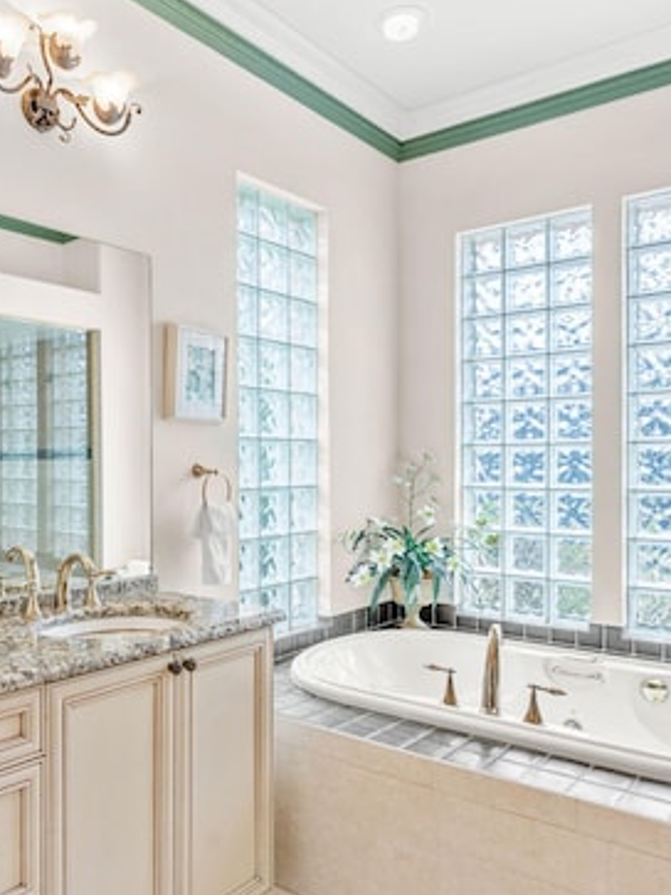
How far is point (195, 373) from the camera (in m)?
2.607
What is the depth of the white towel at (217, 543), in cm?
260.2
